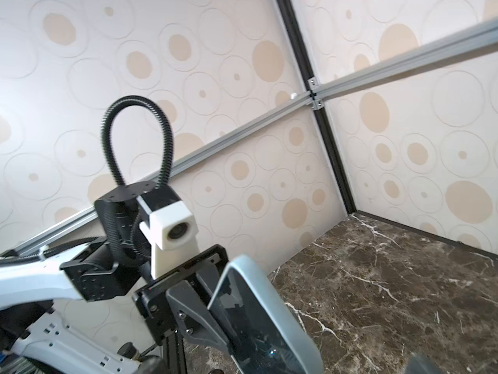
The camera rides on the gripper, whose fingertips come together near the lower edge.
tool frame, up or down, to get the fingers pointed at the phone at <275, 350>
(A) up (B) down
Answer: B
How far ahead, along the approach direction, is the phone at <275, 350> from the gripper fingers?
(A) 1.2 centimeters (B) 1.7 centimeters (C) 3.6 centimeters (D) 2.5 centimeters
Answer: C
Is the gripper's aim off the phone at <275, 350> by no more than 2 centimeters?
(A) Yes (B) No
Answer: B
